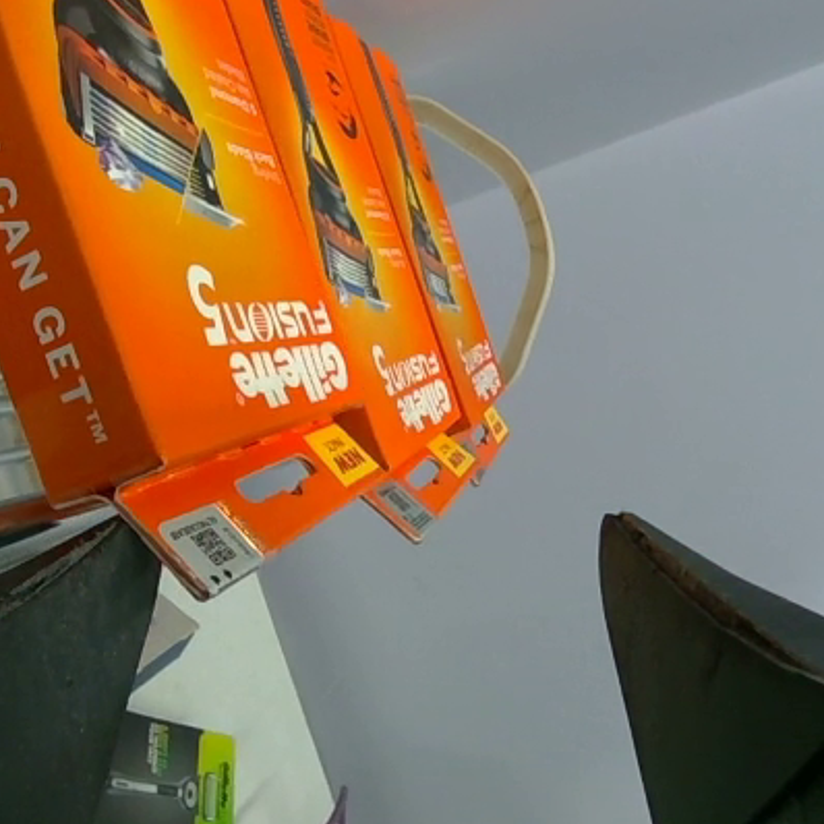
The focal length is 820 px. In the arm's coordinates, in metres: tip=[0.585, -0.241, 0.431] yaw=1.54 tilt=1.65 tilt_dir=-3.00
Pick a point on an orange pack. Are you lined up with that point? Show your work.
Orange pack: at (150, 284)
Going straight down, the gripper lands at: (241, 568)
Offset right in the image ≈ -0.047 m
Offset up in the image ≈ 0.034 m
Image right, in the arm's axes = (cos(yaw), sin(yaw)) = (cos(1.54), sin(1.54)) = (0.031, 1.000)
Image up, in the arm's axes = (-sin(yaw), cos(yaw)) = (-1.000, 0.031)
Move = offset right * image right + offset up * image up = -0.047 * (0.031, 1.000) + 0.034 * (-1.000, 0.031) = (-0.035, -0.046) m
New position = tip + move = (0.585, -0.241) + (-0.035, -0.046) = (0.550, -0.287) m
Distance to move = sqrt((-0.035)^2 + (-0.046)^2) = 0.058 m
Lined up (within 0.02 m)? 0.058 >= 0.02, so no
